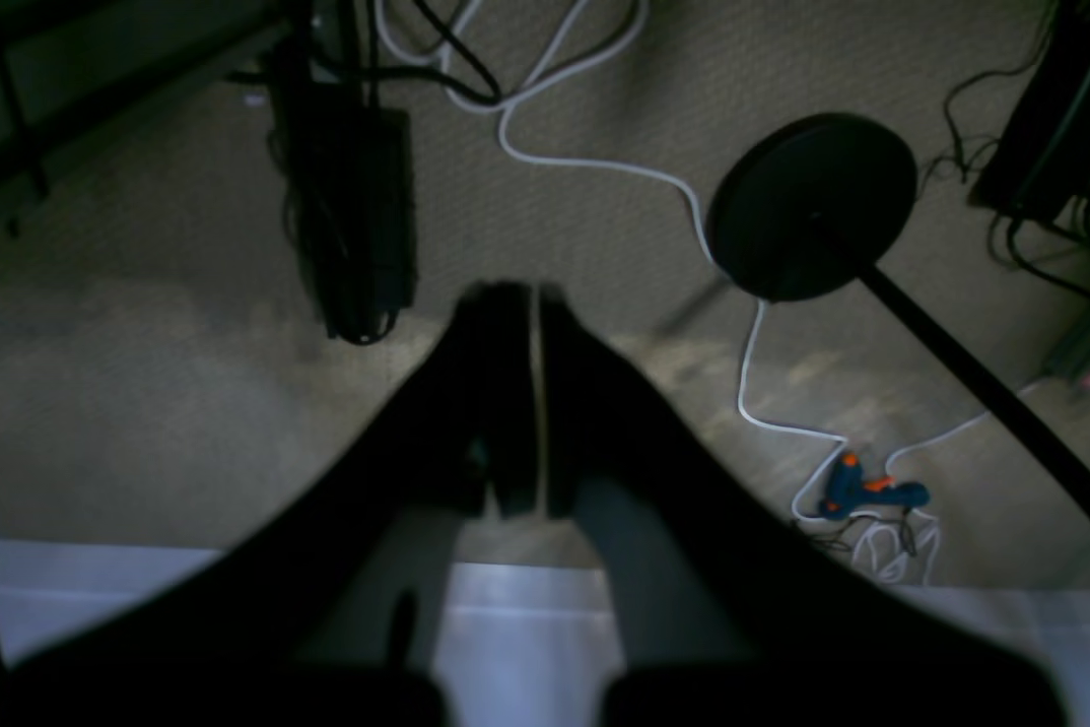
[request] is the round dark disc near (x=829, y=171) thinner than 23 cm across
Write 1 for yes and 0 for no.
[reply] 1
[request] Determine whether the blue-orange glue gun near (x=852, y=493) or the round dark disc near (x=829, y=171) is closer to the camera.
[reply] The round dark disc.
